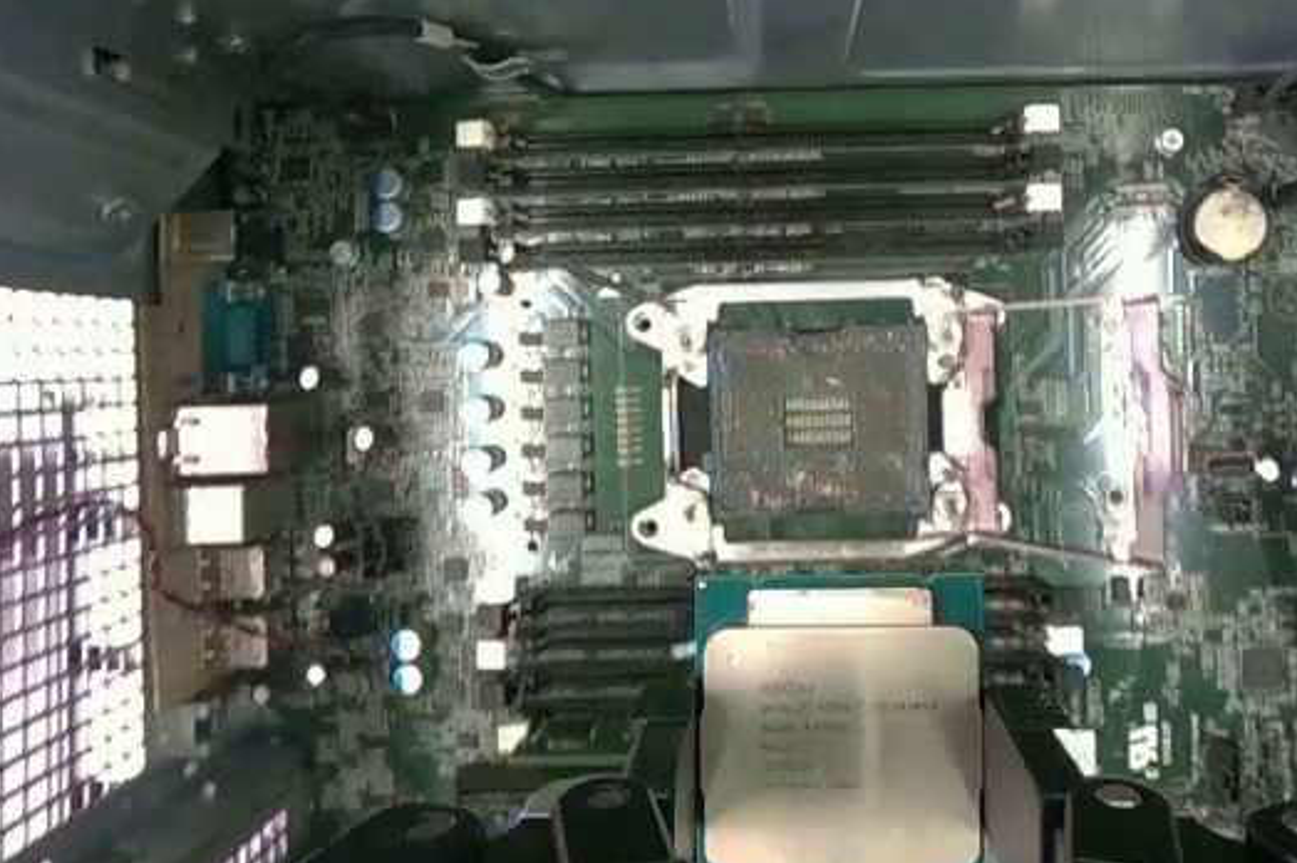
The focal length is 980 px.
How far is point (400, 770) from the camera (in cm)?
26.8
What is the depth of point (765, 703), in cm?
14.7
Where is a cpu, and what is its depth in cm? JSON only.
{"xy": [836, 760], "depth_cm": 14.6}
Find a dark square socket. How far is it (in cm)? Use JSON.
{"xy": [812, 420], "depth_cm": 26.7}
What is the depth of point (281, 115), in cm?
27.1
